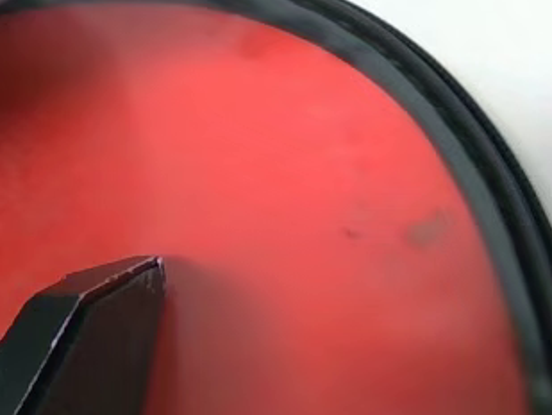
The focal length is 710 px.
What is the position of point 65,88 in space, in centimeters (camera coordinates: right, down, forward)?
(-3.5, -2.0, 12.0)

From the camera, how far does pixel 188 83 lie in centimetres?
12.2

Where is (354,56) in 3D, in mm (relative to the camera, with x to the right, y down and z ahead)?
(14, -26, 122)

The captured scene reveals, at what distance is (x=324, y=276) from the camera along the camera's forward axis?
0.346ft

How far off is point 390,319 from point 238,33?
58 millimetres

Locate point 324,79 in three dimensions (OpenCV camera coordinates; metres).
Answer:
(0.008, -0.022, 0.120)

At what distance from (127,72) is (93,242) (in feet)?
0.103

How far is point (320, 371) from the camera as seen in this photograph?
0.099 m

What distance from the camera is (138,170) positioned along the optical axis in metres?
0.115

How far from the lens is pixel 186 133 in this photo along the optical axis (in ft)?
0.385

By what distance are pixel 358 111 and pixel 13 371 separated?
71 mm

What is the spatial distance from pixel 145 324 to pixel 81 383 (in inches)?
0.96

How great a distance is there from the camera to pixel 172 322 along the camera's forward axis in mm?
103

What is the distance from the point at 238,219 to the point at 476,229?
3.7cm

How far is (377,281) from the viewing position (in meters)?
0.104

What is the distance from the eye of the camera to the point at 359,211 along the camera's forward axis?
109 millimetres

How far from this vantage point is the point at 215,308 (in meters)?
0.104
